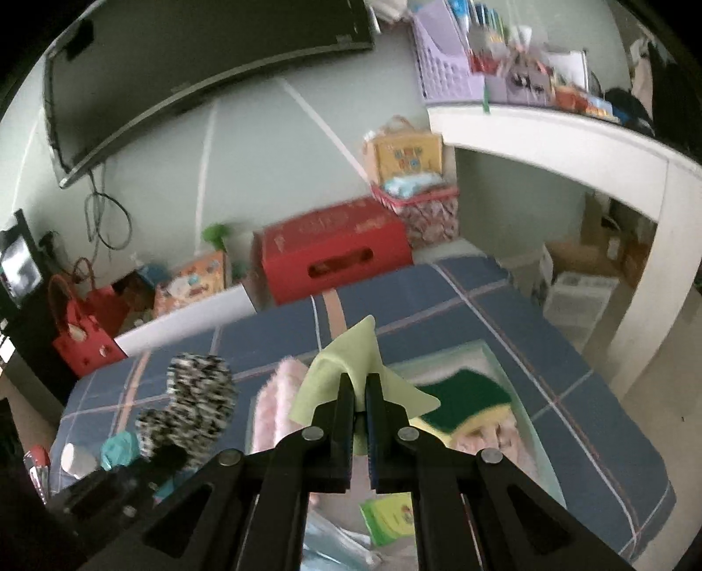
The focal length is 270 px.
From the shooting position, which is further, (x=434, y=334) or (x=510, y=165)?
(x=510, y=165)

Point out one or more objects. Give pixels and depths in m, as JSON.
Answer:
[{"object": "green-and-yellow sponge", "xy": [465, 395], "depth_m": 0.230}, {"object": "red box", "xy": [334, 251], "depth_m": 0.580}, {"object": "light green cloth", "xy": [331, 363], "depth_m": 0.122}, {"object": "tray", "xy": [519, 410], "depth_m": 0.228}]

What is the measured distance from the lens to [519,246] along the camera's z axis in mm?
1057

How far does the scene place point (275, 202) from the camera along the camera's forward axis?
72.3 centimetres

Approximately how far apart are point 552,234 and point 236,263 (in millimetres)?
1415

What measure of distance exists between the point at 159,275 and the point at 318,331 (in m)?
0.625

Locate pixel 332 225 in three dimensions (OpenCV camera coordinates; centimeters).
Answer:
(-5.5, -20.7, 63.9)

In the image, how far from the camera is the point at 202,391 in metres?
0.158

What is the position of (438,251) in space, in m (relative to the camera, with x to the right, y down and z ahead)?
(0.219, -0.153, 0.681)

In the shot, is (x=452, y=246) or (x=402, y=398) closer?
(x=402, y=398)

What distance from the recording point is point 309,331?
0.425 m

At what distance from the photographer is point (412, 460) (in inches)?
2.73

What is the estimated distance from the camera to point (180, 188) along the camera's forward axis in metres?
0.603

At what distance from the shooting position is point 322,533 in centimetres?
18.3

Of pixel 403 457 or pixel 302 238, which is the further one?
pixel 302 238

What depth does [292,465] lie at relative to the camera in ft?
0.205

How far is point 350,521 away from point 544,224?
1.380 meters

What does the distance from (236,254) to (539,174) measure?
123.8 cm
